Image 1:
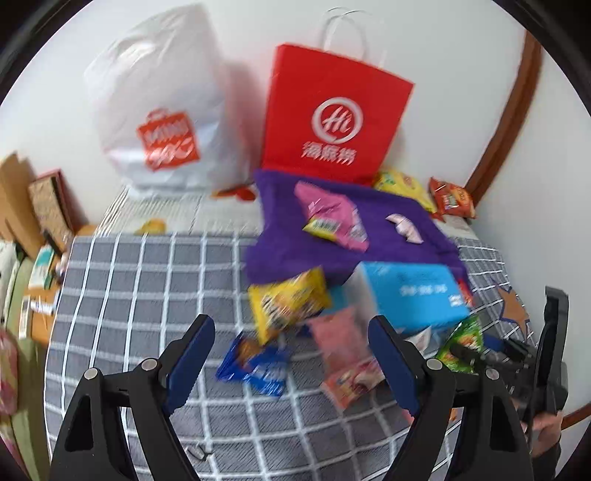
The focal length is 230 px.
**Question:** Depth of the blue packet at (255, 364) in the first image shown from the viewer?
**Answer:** 19.3 cm.

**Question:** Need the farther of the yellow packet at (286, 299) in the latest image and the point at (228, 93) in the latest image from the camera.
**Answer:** The point at (228, 93) in the latest image.

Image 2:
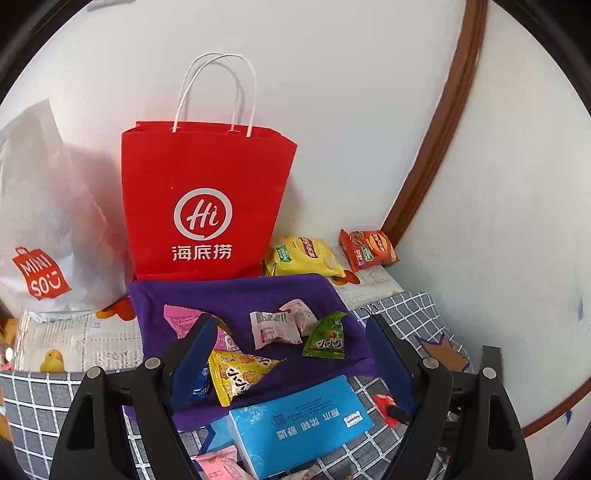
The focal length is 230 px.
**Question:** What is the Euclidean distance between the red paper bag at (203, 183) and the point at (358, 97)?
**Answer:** 35.2 cm.

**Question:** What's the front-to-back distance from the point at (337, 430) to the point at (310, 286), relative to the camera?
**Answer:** 24.3 cm.

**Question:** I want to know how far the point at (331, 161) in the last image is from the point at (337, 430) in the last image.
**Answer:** 47.7 cm.

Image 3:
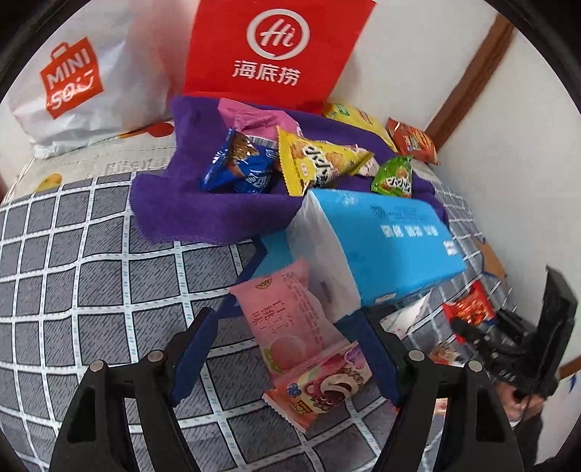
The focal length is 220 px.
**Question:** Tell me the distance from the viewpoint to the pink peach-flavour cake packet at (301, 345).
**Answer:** 12.3 cm.

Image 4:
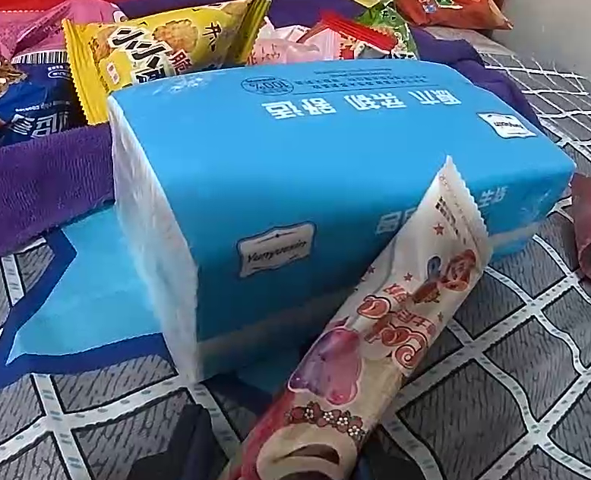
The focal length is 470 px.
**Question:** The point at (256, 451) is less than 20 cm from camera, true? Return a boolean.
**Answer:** True

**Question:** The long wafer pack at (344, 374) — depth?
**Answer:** 9.9 cm.

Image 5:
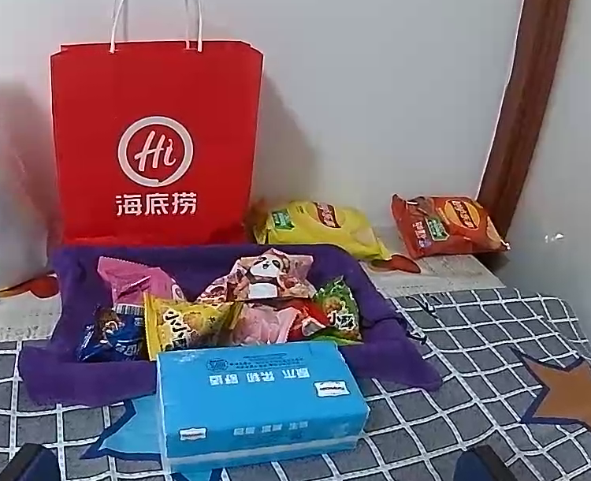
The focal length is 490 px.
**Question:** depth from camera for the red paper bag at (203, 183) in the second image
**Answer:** 26.7 cm.

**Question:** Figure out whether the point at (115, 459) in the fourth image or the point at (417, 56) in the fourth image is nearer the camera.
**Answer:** The point at (115, 459) in the fourth image.

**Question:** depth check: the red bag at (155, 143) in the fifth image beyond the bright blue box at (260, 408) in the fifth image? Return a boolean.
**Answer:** True

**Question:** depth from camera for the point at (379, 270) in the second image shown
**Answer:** 61.0 cm.

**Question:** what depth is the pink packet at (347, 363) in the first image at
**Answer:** 20.7 cm.

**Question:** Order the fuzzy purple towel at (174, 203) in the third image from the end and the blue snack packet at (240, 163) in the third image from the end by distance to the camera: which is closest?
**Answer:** The fuzzy purple towel.

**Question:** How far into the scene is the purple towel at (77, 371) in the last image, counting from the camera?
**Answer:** 36.2 cm.

